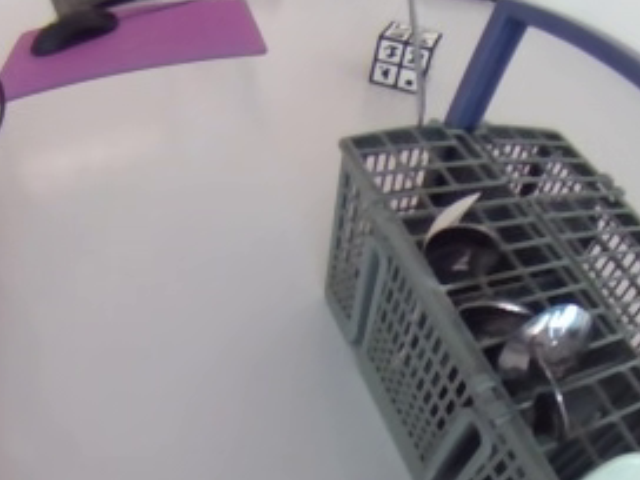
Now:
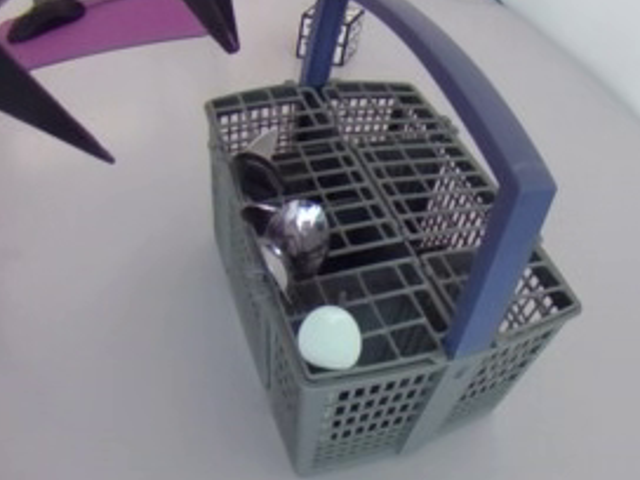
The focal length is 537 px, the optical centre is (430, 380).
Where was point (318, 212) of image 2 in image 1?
[574, 315]
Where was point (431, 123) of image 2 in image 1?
[589, 182]
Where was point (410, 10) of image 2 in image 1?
out of view
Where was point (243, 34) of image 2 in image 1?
[302, 53]
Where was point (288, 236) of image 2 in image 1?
[543, 345]
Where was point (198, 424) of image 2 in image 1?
out of view
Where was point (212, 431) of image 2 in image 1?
out of view
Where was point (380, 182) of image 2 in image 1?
[579, 259]
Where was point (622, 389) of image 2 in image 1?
out of view
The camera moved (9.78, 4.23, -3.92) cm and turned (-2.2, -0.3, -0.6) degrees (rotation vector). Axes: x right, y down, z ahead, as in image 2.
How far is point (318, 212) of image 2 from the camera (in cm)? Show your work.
Match in image 1: (574, 315)
Lens distortion: too large to triangulate
Depth by eye ≈ 21.6 cm
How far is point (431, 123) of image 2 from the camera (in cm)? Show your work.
Match in image 1: (589, 182)
Lens distortion: too large to triangulate
Depth by eye ≈ 32.2 cm
